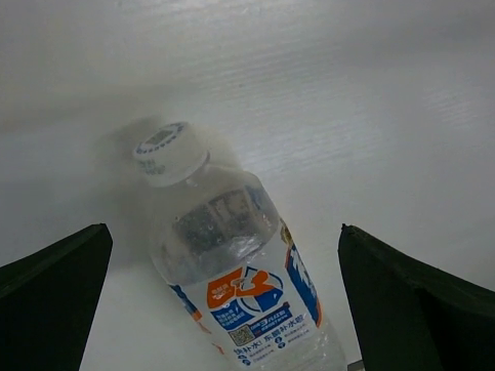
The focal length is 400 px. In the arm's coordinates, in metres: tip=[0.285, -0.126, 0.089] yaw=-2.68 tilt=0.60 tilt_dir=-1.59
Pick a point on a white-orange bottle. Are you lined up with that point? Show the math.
White-orange bottle: pixel (240, 295)
Where the gripper would land if lowered straight down: (195, 191)
Offset right in the image ≈ 0.016 m
Offset up in the image ≈ -0.049 m
Image right, in the arm's axes = (cos(yaw), sin(yaw)) = (cos(-2.68), sin(-2.68)) = (-0.895, -0.445)
Image up, in the arm's axes = (-sin(yaw), cos(yaw)) = (0.445, -0.895)
Move = offset right × image right + offset up × image up = 0.016 × (-0.895, -0.445) + (-0.049) × (0.445, -0.895) = (-0.036, 0.037) m
Target = tip + move = (0.285, -0.126) + (-0.036, 0.037) = (0.249, -0.089) m
Distance to move = √((-0.036)² + 0.037²) = 0.052 m
Lined up (within 0.02 m)? 0.052 ≥ 0.02, so no
